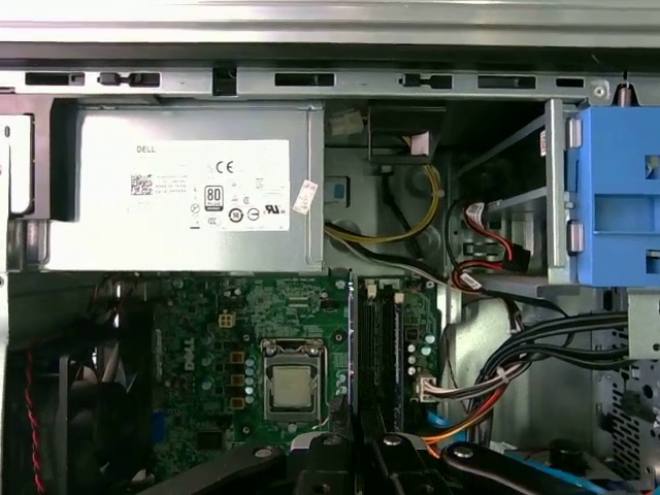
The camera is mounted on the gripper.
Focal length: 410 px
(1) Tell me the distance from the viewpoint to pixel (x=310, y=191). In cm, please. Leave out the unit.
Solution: 19.1
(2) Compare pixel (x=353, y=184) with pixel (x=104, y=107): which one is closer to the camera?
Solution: pixel (x=104, y=107)
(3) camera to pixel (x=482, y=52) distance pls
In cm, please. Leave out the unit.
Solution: 17.8
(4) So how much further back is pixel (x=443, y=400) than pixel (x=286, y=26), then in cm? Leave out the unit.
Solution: 12.1
